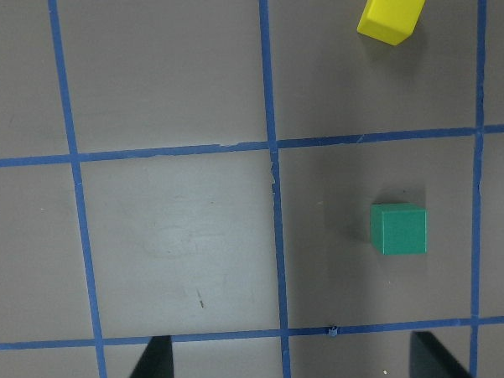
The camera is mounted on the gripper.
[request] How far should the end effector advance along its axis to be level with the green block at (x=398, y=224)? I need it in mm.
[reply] 267 millimetres
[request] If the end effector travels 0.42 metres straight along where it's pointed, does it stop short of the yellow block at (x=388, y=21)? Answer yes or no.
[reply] No
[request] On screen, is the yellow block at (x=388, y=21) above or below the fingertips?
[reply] Above
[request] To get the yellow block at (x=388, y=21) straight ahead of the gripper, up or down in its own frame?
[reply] Up
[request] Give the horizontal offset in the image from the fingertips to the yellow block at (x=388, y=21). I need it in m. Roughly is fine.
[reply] 0.12 metres to the right
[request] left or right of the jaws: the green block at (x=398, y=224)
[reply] Right
